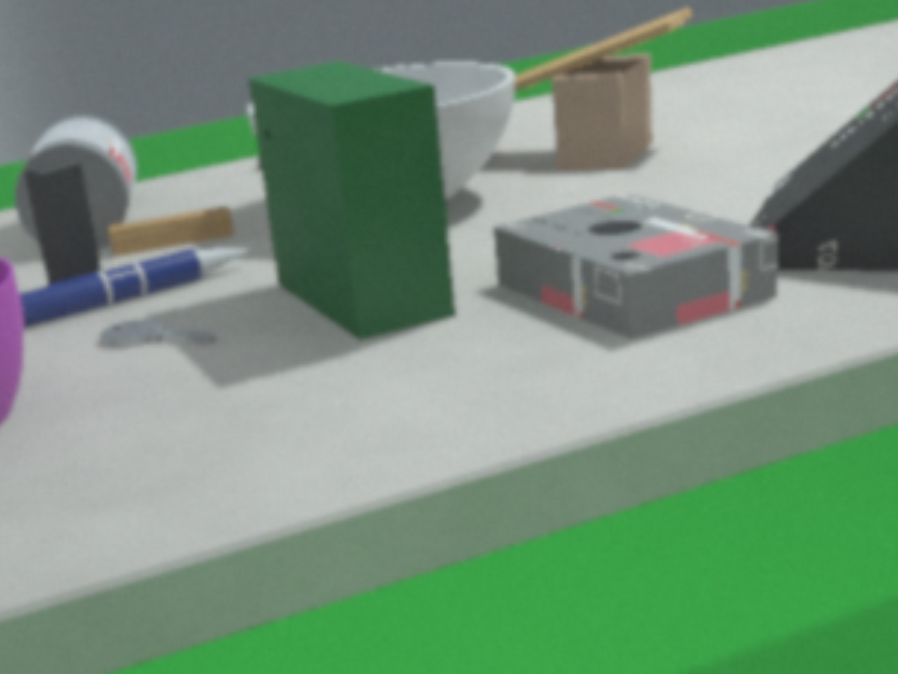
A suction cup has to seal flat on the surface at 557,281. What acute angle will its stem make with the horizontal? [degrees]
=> 0 degrees
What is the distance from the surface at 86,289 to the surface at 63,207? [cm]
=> 4.0 centimeters
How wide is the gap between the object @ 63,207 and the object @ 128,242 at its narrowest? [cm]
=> 5.4 centimeters
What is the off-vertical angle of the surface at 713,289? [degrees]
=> 0 degrees
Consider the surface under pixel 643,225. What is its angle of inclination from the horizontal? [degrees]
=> 4 degrees
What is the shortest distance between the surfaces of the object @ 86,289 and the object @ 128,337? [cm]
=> 3.4 centimeters
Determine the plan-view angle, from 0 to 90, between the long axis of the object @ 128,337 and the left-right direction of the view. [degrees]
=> 34 degrees
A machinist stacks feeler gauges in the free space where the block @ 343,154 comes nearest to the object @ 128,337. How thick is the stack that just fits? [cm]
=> 4.7 centimeters
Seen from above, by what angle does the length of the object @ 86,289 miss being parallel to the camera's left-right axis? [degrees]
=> 33 degrees
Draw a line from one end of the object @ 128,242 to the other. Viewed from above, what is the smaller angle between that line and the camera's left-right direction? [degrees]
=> 17 degrees
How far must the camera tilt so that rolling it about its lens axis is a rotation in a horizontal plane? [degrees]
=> 71 degrees
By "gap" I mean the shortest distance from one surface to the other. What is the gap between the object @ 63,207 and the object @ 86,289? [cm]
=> 0.4 centimeters
